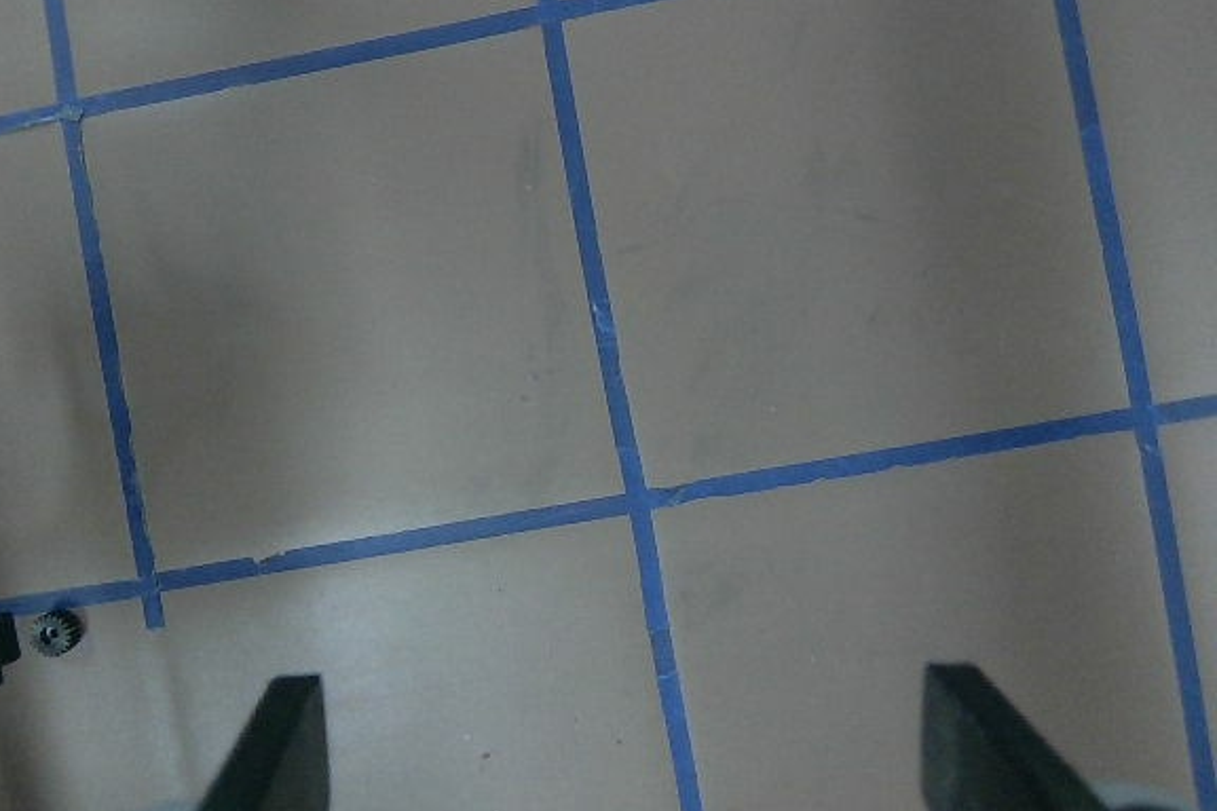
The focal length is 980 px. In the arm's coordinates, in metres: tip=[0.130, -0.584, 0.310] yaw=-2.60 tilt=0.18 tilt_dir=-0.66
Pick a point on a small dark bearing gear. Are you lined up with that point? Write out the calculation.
Small dark bearing gear: at (55, 632)
Spot straight below the gripper: (618, 495)
Gap right in the picture ≈ -0.280 m
Gap up in the picture ≈ -0.064 m
Picture right, in the arm's axes = (cos(yaw), sin(yaw)) = (cos(-2.60), sin(-2.60)) = (-0.857, -0.516)
Picture up, in the arm's axes = (-sin(yaw), cos(yaw)) = (0.516, -0.857)
Move = gap right × picture right + gap up × picture up = -0.280 × (-0.857, -0.516) + (-0.064) × (0.516, -0.857) = (0.207, 0.199) m
Target = tip + move = (0.130, -0.584) + (0.207, 0.199) = (0.337, -0.385) m
Length of the move = √(0.207² + 0.199²) = 0.287 m
Lined up (within 0.02 m)? 0.287 ≥ 0.02, so no
